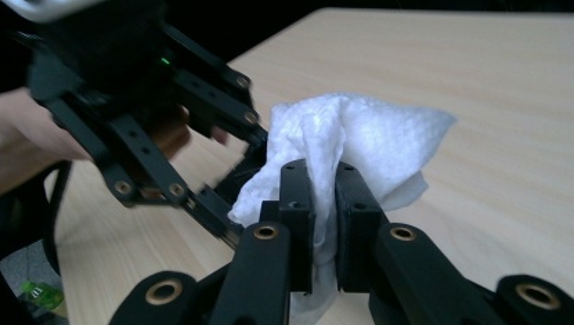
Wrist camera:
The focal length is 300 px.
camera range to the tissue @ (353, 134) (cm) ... 10
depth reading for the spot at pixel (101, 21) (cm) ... 11
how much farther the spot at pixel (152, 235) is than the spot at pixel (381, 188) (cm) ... 19
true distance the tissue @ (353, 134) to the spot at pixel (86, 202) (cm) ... 38
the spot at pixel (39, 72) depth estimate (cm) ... 13
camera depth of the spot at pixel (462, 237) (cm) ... 20
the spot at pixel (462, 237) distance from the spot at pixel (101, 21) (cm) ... 23
